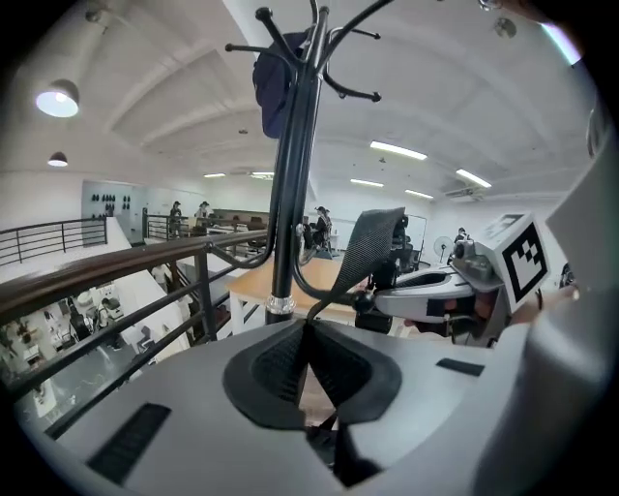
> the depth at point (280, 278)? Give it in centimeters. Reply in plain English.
From the lens, point (280, 278) is about 19.8 centimeters away.
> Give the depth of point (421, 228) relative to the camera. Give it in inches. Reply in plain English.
Point (421, 228) appears at a camera distance of 130.9 inches.
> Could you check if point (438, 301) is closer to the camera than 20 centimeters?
Yes.
